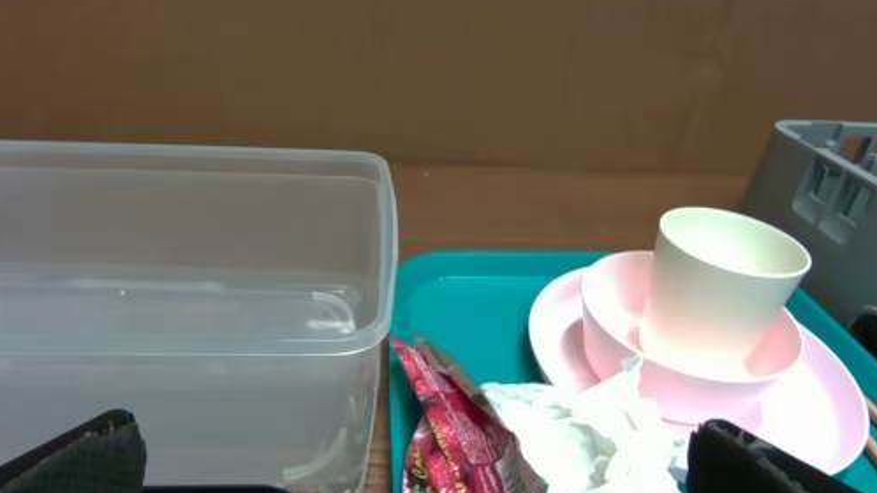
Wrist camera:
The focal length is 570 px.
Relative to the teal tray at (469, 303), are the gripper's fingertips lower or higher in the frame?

lower

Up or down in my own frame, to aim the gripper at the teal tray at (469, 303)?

down

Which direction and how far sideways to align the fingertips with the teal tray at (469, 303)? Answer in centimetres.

right: 4 cm

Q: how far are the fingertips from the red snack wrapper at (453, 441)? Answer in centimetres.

17 cm

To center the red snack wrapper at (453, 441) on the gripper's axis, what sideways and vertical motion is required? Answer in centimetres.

right: 2 cm, down: 12 cm

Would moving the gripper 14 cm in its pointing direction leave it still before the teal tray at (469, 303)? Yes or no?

yes

